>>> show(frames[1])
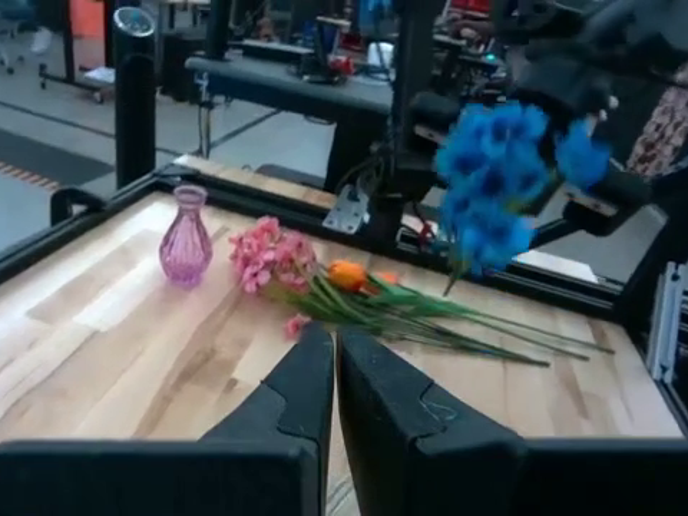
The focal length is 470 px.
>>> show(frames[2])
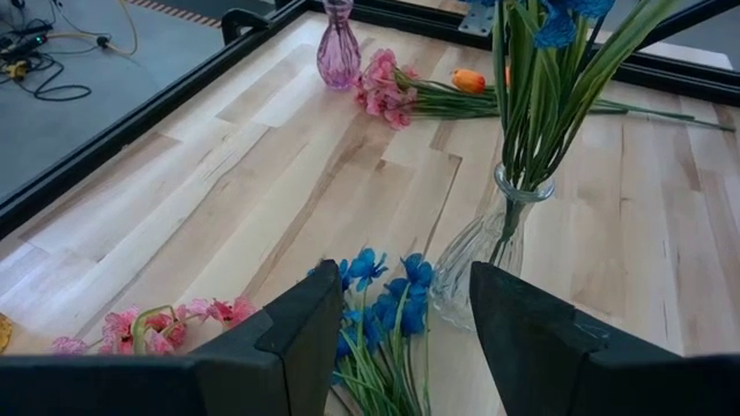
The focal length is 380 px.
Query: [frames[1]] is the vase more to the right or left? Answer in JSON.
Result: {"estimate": "left"}
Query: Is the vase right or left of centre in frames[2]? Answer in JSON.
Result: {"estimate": "right"}
